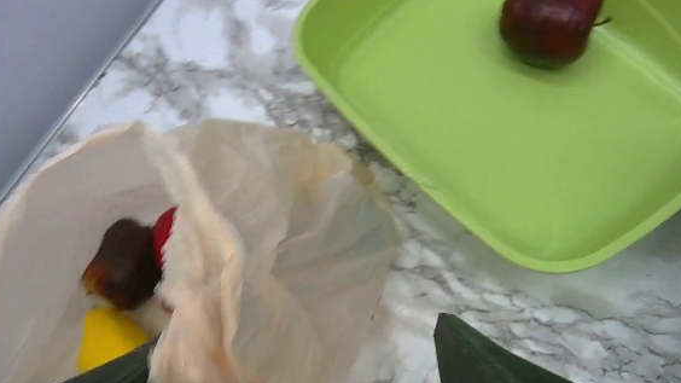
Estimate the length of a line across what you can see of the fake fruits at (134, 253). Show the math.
True size ≈ 7.8 cm
Opposite edges: (108, 301), (149, 226)
Apparent size = √((149 - 108)² + (301 - 226)²) = 85 px
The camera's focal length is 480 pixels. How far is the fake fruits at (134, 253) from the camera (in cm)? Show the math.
Depth = focal length · true size / apparent size = 480 · 7.8 / 85 = 44.0 cm
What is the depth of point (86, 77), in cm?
62.0
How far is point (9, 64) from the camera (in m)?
0.55
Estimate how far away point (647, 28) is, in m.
0.42
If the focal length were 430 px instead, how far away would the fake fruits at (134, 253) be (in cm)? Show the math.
Depth = focal length · true size / apparent size = 430 · 7.8 / 85 = 39.5 cm
